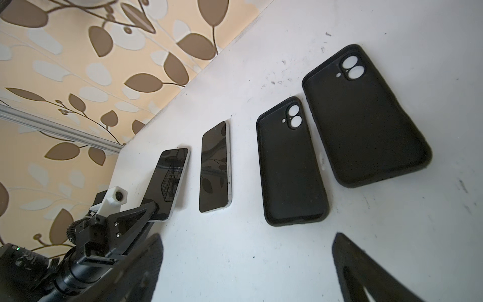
If the gripper pulled the phone at (215, 180) sideways toward itself, which way would the phone at (215, 180) slide, left or right, from the camera's view?
right
To set a cup down right next to the case at (376, 147), which side of the image should it go on, right or left?
right
